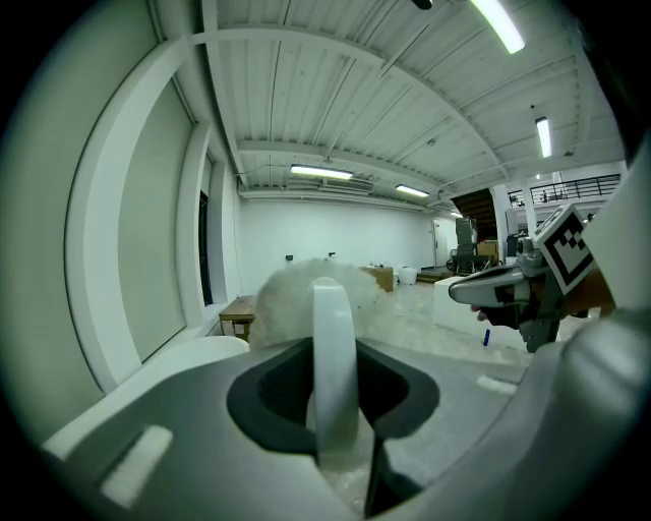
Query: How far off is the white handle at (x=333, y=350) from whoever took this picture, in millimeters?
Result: 81 millimeters.
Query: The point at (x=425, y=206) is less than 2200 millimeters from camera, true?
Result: Nope.
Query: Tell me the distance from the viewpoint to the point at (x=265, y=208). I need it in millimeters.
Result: 3332 millimeters.
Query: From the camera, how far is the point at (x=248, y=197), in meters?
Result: 3.033 meters.
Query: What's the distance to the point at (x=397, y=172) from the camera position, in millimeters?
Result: 2747 millimeters.
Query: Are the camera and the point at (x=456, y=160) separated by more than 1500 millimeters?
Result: Yep.
